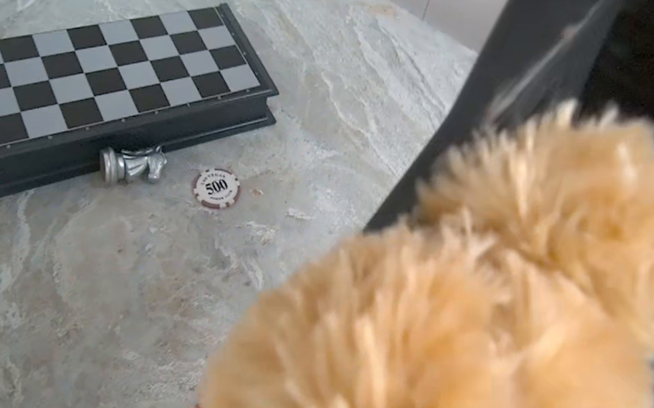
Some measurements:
In this picture, how far from the camera is the spot at pixel (216, 323)?
=> ~40.4 centimeters.
Which has the larger depth value, the spot at pixel (59, 151) or the spot at pixel (560, 191)?
=> The spot at pixel (59, 151).
Give me the range from the camera to the spot at pixel (440, 336).
=> ~6.1 centimeters.
